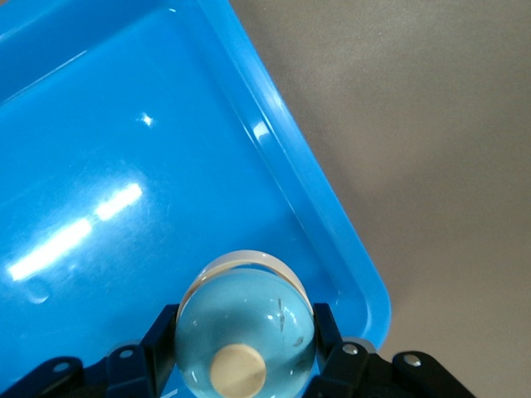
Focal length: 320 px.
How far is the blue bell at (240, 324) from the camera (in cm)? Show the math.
True span ≈ 5.5 cm
Endpoints: (176, 324), (314, 324)
Apparent span = 314 − 176 = 138 px
Depth = focal length × true span ÷ apparent span = 320 × 5.5 ÷ 138 = 12.8 cm
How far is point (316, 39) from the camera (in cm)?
19.6
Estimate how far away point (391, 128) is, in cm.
20.3
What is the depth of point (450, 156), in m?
0.205
